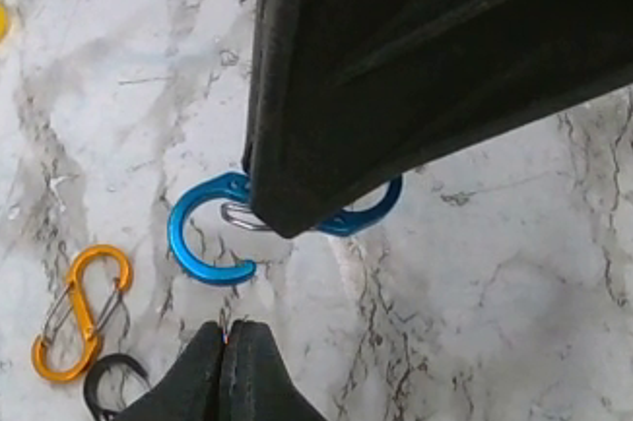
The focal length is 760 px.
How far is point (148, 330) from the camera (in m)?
0.263
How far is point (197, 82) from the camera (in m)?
0.298
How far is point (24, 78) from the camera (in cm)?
31.4
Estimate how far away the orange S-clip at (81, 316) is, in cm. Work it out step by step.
Physical size ~ 5.0 cm
Edge pixels: (51, 379), (114, 248)
Size in pixels = sqrt((114 - 51)**2 + (379 - 248)**2) = 145 px
Depth = focal length * physical size / size in pixels = 760 * 5.0 / 145 = 26.2 cm
